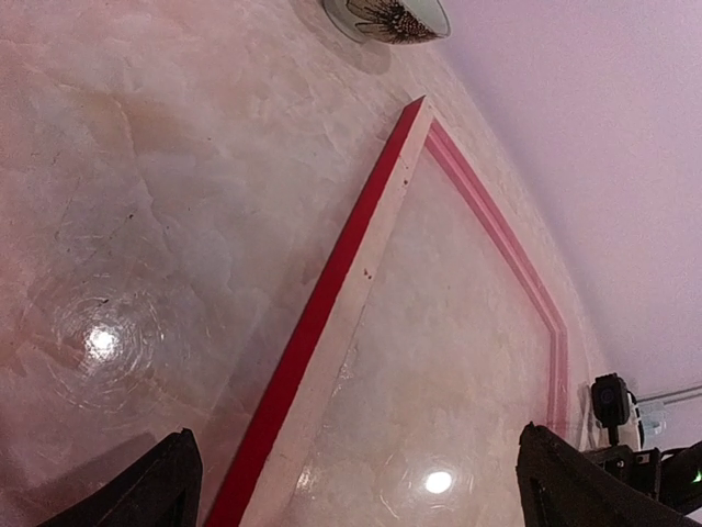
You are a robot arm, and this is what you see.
Could you estimate how far the point at <531, 482> is from the camera?
=> about 8.4cm
I'm wondering how far the point at <137, 41> is from the point at <482, 275>.
=> about 29.0cm
camera to the point at <321, 178> distance pls
=> about 20.0cm
Between the point at <137, 41> and the point at <512, 81>, which is further from where the shot was taken?
=> the point at <512, 81>
Report the depth value at the point at <578, 17>.
=> about 35.1cm
Which is nearer to the camera, would you say: the point at <482, 275> or the point at <306, 435>?
=> the point at <306, 435>
distance from the point at <531, 482> to the point at <306, 435>?
=> about 7.6cm
I need the actual distance from the point at <321, 178> to the point at <578, 17>, not the on-screen one.
=> about 42.0cm
